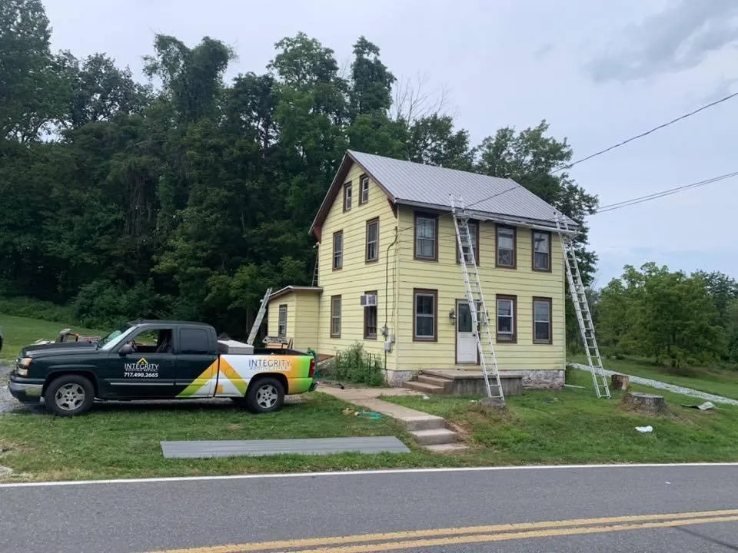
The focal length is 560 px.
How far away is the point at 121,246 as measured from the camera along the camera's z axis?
38.4 m

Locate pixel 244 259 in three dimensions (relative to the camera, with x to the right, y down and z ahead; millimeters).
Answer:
(-7516, -1041, 33656)

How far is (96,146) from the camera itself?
1693 inches

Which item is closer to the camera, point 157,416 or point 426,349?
point 157,416

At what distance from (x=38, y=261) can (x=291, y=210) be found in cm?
2360

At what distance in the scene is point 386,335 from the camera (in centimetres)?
1680

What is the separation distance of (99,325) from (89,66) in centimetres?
2766

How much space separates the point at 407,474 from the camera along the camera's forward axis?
768cm

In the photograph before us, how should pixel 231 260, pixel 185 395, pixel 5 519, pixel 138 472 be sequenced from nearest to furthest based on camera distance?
1. pixel 5 519
2. pixel 138 472
3. pixel 185 395
4. pixel 231 260

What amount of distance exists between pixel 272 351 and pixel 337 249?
9.90m

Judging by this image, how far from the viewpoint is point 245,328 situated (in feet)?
114

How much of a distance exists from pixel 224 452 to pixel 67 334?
35.7ft

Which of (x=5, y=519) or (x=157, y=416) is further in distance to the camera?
(x=157, y=416)

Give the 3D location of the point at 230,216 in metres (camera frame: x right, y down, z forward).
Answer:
(-8.43, -3.66, 33.97)

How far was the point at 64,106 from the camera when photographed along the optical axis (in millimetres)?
45781

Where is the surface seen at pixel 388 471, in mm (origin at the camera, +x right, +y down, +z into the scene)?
(272, 2717, 7770)

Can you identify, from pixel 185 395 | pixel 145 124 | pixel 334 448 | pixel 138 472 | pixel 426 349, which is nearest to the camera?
pixel 138 472

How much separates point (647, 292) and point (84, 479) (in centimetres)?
4789

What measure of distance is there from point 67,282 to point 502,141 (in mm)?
33206

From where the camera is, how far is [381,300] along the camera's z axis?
57.0ft

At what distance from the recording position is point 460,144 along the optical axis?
3831 centimetres

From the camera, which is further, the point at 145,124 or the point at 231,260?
the point at 145,124

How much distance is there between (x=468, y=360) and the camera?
695 inches
